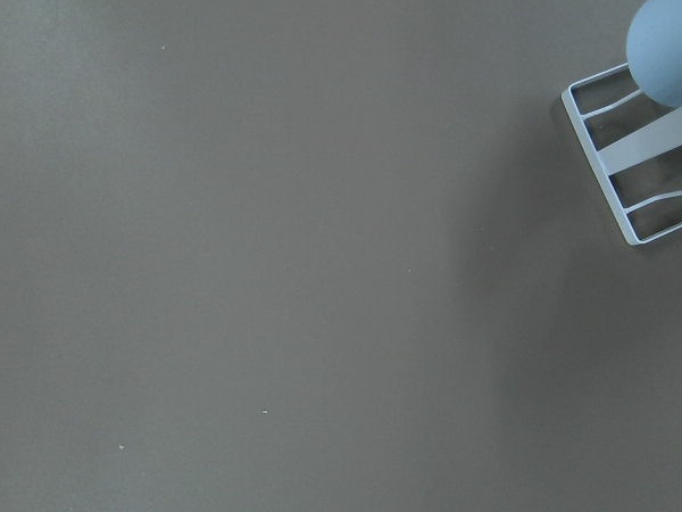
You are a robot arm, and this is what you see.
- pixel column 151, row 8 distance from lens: 16.5 in.
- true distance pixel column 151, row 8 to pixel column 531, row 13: 11.9 in.
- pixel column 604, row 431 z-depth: 15.4 in.
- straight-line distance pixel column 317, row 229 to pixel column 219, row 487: 8.0 in.
